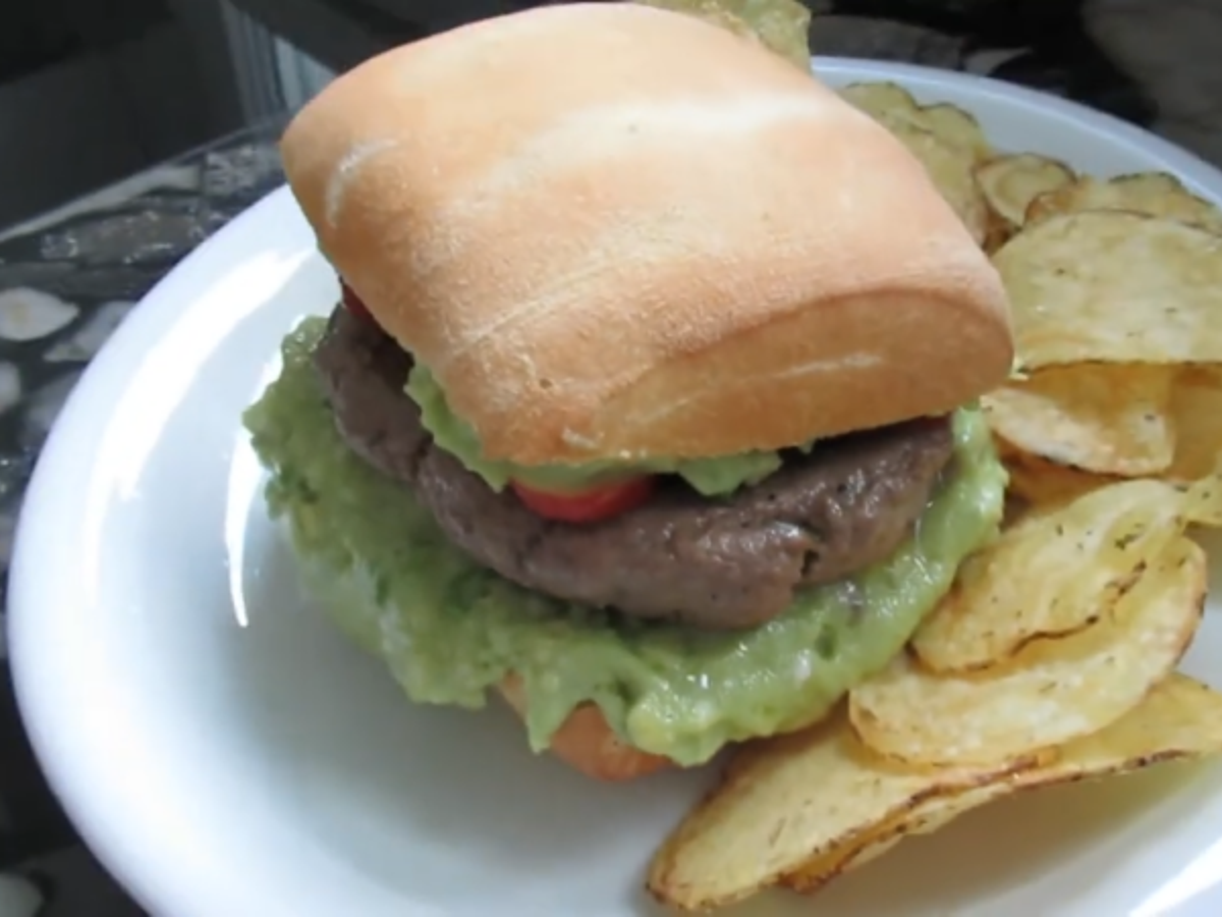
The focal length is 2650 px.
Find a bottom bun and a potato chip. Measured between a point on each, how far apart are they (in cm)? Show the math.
Bottom bun: pixel (591, 742), depth ≈ 42.1 cm
Potato chip: pixel (1084, 759), depth ≈ 39.5 cm
Difference across the image ≈ 7.5 cm
Depth difference = 42.1 - 39.5 = 2.6 cm
Distance = √(difference across the image² + depth difference²) = √(7.5² + 2.6²) = 7.9 cm
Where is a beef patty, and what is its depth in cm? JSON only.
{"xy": [662, 530], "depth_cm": 40.7}
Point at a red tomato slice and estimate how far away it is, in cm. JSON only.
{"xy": [587, 500], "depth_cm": 40.6}
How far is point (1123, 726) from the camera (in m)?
0.400
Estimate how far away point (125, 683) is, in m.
0.433
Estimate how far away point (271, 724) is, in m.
0.438
